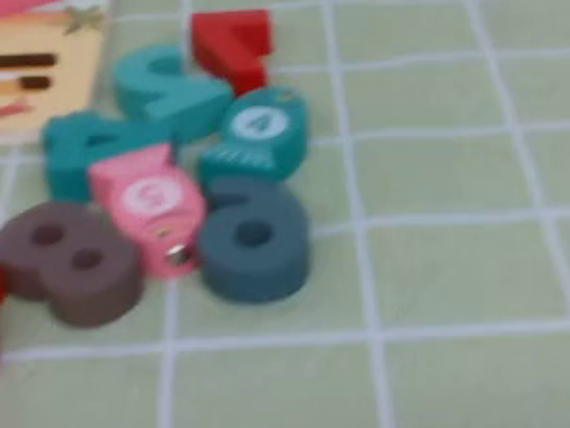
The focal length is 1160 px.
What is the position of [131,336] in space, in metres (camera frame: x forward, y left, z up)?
(0.287, 0.038, -0.031)

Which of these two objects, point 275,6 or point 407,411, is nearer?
point 407,411

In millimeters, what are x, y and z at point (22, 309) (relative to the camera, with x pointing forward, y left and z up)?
(293, 67, -24)

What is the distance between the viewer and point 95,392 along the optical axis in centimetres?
27.2

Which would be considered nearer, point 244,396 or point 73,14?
point 244,396

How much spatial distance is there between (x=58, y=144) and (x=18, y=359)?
0.076 m

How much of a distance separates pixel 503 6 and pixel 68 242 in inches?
7.72

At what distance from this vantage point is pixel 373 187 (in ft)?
1.094

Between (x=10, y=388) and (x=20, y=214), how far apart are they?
0.054 m

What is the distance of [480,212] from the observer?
0.324m

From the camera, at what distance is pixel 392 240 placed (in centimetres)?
31.5

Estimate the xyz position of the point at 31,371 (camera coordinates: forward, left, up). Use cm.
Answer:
(27.7, 6.1, -3.8)

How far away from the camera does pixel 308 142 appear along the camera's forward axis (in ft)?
1.153

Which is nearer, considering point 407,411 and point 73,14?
point 407,411

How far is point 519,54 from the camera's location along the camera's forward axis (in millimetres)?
390

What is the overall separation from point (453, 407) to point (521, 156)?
0.103 m

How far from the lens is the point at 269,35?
15.32 inches

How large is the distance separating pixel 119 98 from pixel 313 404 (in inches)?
5.31

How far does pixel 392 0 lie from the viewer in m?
0.420

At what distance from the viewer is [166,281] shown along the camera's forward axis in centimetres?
30.2
